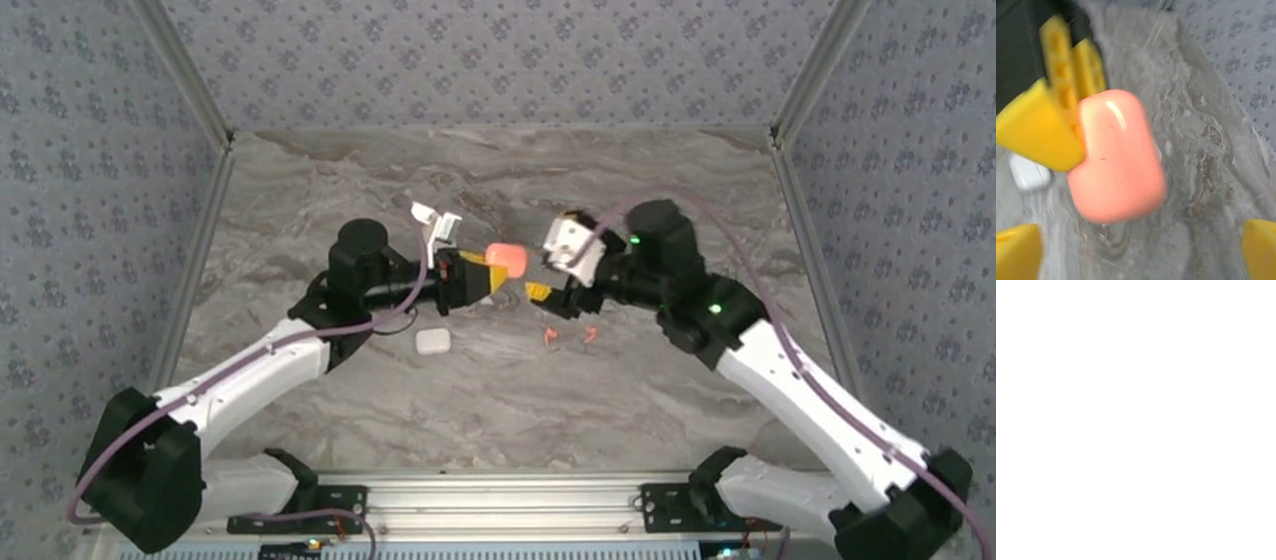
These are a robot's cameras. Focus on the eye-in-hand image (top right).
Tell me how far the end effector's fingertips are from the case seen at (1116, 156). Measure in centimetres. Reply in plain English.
My estimate: 3.4cm.
